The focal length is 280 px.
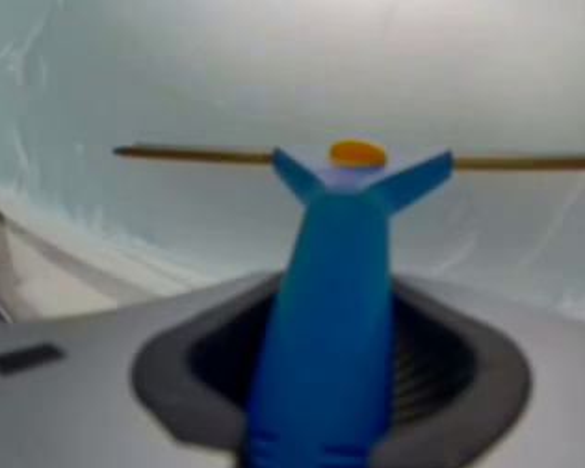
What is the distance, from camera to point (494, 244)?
0.148 m

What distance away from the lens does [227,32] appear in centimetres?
14.2

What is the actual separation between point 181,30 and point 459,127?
190mm

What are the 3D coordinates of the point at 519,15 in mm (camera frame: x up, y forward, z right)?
(108, 88, 123)

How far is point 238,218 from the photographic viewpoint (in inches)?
7.58

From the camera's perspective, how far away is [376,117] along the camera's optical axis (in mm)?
138

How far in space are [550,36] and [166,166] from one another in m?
0.265

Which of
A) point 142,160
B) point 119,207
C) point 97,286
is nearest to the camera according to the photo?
point 142,160

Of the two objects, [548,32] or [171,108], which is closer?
[548,32]

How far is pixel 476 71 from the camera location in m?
0.110

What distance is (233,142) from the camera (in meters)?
0.171

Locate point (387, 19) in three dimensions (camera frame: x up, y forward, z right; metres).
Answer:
(0.112, 0.113, 0.050)

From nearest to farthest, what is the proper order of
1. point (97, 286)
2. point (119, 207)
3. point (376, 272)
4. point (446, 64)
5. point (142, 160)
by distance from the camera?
point (376, 272) < point (446, 64) < point (142, 160) < point (119, 207) < point (97, 286)

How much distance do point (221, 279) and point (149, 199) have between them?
8.3 centimetres

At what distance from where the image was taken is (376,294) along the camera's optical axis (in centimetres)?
7.9

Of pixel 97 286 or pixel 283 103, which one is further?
pixel 97 286

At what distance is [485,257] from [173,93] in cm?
23.1

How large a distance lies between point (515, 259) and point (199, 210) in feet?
0.696

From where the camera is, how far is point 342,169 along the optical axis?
109 millimetres

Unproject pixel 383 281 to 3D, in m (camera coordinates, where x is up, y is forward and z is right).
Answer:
(-0.015, 0.082, 0.026)

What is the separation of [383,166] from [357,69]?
0.212 feet

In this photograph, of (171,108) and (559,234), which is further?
(171,108)

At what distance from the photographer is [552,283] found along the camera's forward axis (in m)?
0.147
